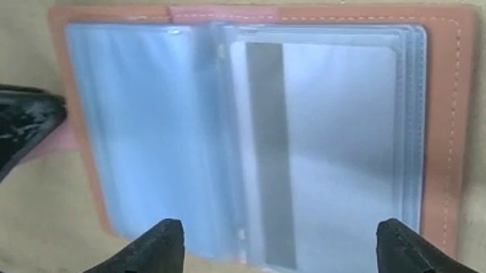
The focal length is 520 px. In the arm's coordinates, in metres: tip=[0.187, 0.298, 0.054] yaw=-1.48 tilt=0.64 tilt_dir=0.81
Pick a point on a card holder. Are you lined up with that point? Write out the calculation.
Card holder: at (272, 135)
Where the gripper would land, going straight down: (326, 181)
Offset right in the picture ≈ -0.019 m
Offset up in the picture ≈ 0.015 m
Picture right, in the arm's axes = (cos(yaw), sin(yaw)) = (cos(-1.48), sin(-1.48)) = (0.091, -0.996)
Picture up, in the arm's axes = (-sin(yaw), cos(yaw)) = (0.996, 0.091)
Move = offset right × picture right + offset up × picture up = -0.019 × (0.091, -0.996) + 0.015 × (0.996, 0.091) = (0.013, 0.020) m
New position = tip + move = (0.187, 0.298) + (0.013, 0.020) = (0.200, 0.318) m
Distance to move = √(0.013² + 0.020²) = 0.024 m
Lined up (within 0.02 m)? 0.024 ≥ 0.02, so no
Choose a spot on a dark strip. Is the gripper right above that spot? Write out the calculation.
Dark strip: at (267, 89)
Where the gripper would land, going straight down: (326, 181)
Offset right in the picture ≈ -0.020 m
Offset up in the picture ≈ 0.031 m
Picture right, in the arm's axes = (cos(yaw), sin(yaw)) = (cos(-1.48), sin(-1.48)) = (0.091, -0.996)
Picture up, in the arm's axes = (-sin(yaw), cos(yaw)) = (0.996, 0.091)
Move = offset right × picture right + offset up × picture up = -0.020 × (0.091, -0.996) + 0.031 × (0.996, 0.091) = (0.029, 0.023) m
New position = tip + move = (0.187, 0.298) + (0.029, 0.023) = (0.216, 0.321) m
Distance to move = √(0.029² + 0.023²) = 0.037 m
Lined up (within 0.02 m)? 0.037 ≥ 0.02, so no
